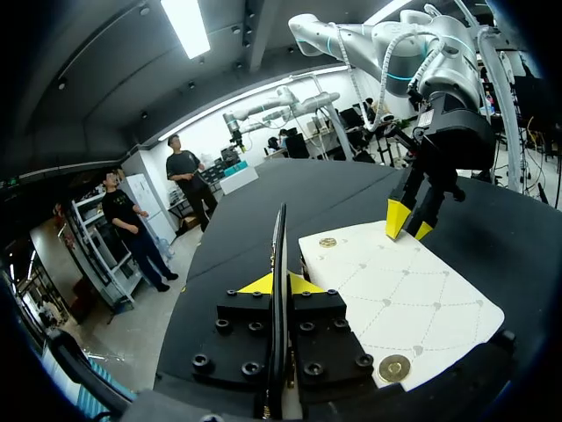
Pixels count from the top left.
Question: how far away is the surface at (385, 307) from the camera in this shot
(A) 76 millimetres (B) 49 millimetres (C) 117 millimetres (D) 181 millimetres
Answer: (C) 117 millimetres

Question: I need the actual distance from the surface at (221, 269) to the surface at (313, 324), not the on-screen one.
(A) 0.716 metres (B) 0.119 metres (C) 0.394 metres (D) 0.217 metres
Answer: (C) 0.394 metres

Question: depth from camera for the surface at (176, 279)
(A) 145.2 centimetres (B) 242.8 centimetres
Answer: (B) 242.8 centimetres

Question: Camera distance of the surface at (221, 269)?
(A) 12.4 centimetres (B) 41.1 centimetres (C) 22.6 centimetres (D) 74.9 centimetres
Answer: (B) 41.1 centimetres

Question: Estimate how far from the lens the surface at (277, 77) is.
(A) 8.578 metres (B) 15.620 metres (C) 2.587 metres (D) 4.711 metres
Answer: (D) 4.711 metres

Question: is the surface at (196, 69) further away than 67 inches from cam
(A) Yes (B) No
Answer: (A) Yes

